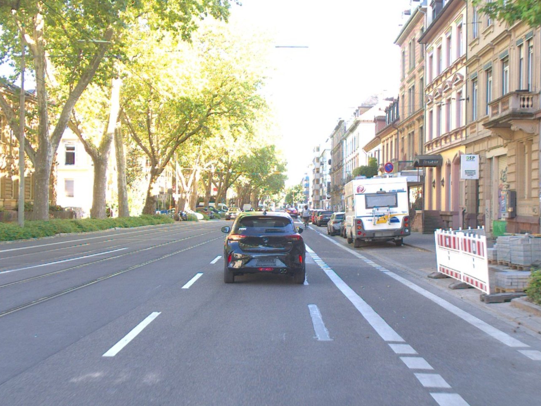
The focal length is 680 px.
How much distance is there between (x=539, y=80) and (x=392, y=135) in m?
35.0

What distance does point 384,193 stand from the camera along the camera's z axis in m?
28.0

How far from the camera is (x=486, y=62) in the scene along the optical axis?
31.3m

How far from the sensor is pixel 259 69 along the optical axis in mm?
58949

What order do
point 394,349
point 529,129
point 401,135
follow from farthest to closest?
point 401,135 > point 529,129 > point 394,349

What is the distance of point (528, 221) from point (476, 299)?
48.2 ft

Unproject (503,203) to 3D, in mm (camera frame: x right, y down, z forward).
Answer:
(9471, 20, 27317)

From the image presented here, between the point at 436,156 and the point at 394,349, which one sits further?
the point at 436,156

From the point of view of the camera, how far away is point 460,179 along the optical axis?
123 feet

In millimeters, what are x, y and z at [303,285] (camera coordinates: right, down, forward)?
(680, 1595, 13801)

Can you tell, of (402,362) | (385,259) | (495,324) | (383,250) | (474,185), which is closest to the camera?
(402,362)

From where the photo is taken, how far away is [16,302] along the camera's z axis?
36.3 ft

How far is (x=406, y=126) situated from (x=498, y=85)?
2264 centimetres

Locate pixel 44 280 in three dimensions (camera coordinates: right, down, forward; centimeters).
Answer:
(-476, 155, 1434)

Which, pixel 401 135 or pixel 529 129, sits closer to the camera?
pixel 529 129

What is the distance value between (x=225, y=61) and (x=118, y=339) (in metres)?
48.6

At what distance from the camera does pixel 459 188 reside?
3771cm

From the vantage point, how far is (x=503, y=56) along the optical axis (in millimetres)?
28665

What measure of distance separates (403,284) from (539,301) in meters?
4.18

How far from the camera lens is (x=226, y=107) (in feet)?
188

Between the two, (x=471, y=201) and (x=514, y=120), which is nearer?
(x=514, y=120)

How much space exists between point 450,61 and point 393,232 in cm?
1560

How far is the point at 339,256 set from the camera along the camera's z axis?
23.1 m
